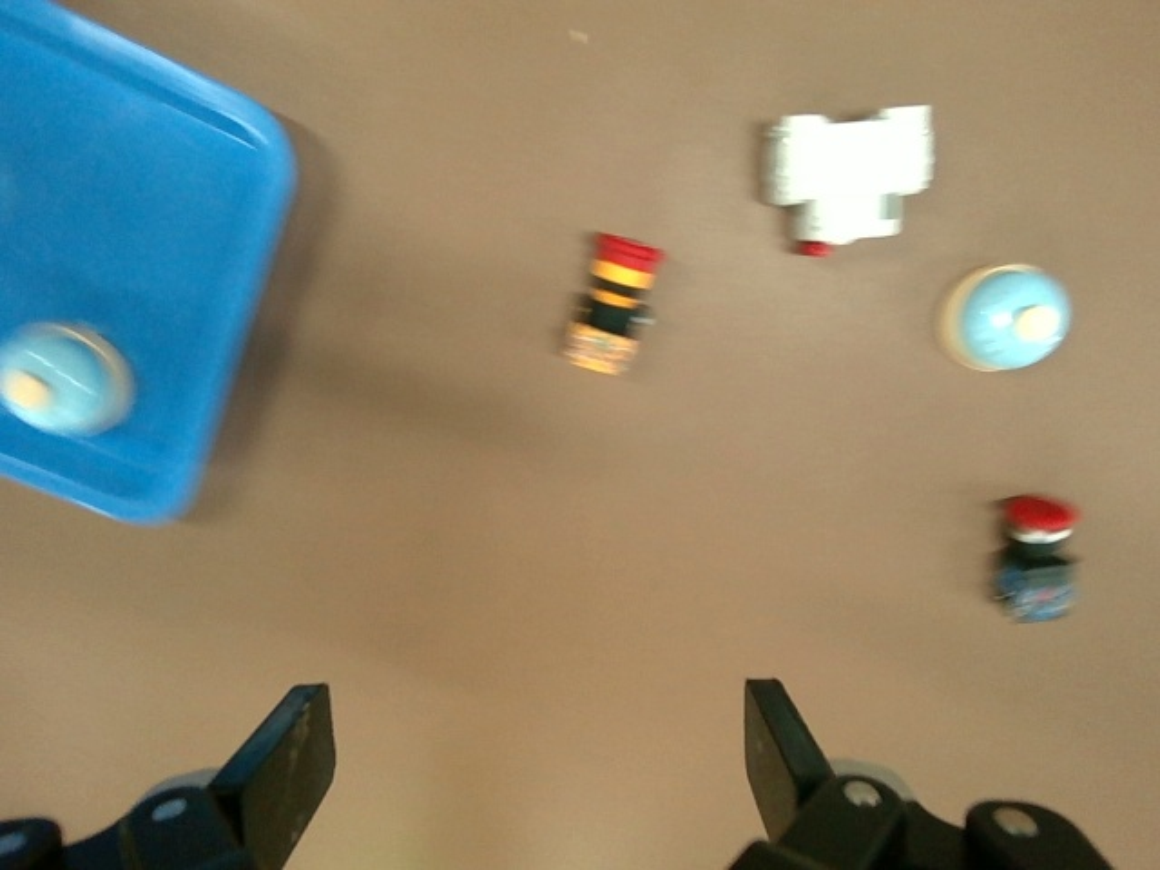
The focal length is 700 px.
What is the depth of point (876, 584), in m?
0.482
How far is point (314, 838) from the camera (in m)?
0.539
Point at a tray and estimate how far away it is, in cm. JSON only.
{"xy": [147, 218], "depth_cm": 40.6}
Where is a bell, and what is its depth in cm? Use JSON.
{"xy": [55, 379], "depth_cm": 39.2}
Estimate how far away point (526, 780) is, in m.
0.525
